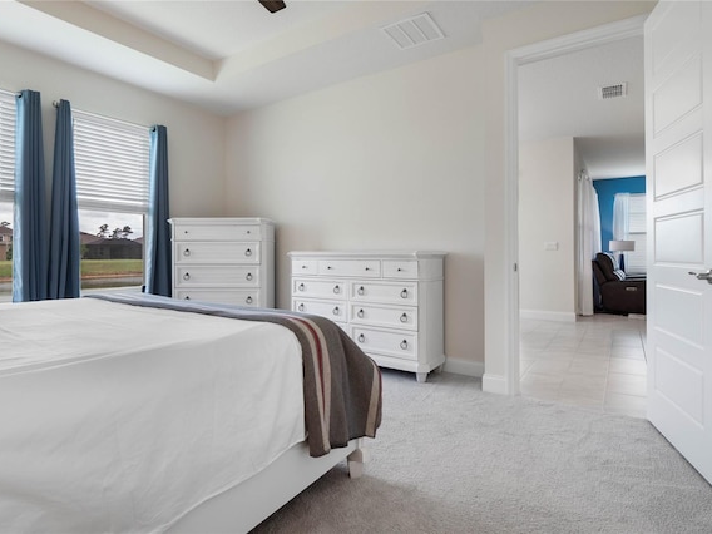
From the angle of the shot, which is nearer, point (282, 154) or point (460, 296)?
point (460, 296)

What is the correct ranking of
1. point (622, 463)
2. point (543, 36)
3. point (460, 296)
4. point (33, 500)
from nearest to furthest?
point (33, 500) → point (622, 463) → point (543, 36) → point (460, 296)

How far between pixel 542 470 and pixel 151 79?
4278 millimetres

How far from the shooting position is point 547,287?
20.7 ft

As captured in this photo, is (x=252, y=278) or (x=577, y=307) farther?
(x=577, y=307)

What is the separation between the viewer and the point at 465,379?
3259 millimetres

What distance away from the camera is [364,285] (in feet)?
11.1

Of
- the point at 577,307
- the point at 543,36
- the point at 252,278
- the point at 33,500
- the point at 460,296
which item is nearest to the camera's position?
the point at 33,500

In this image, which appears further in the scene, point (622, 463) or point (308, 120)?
point (308, 120)

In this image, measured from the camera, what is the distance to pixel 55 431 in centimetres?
85

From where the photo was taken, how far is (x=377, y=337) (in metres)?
3.34

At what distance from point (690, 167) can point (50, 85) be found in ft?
14.5

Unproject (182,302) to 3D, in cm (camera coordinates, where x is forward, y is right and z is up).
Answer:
(203, -82, -17)

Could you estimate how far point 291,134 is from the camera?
4397mm

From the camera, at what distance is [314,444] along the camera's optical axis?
1.48 meters

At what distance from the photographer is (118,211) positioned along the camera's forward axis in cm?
406

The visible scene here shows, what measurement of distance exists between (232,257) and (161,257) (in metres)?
0.75

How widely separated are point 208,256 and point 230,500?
3150mm

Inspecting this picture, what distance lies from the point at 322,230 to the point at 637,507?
3.22 metres

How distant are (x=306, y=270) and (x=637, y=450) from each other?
8.49ft

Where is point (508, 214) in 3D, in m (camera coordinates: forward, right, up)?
(2.87, 1.03, 0.35)

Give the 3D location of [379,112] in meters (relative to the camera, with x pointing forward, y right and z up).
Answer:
(3.81, 0.21, 1.39)

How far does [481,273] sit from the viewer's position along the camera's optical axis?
332 cm
